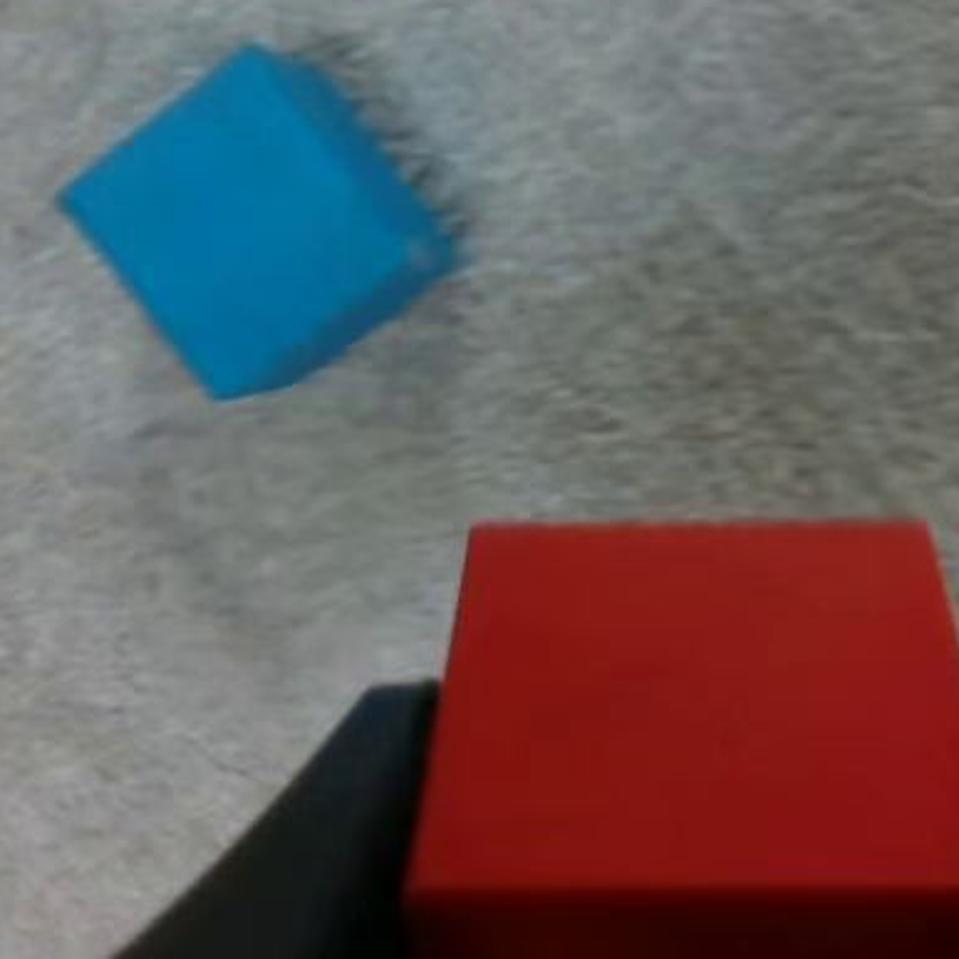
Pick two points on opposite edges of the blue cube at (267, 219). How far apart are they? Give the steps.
Real span ≈ 4.7 cm
Edge pixels: (147, 313), (373, 137)
Span in pixels = √((373 − 147)² + (313 − 137)²) = 286 px
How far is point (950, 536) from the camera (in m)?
0.252
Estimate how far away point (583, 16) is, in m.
0.246
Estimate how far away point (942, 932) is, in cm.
10.1
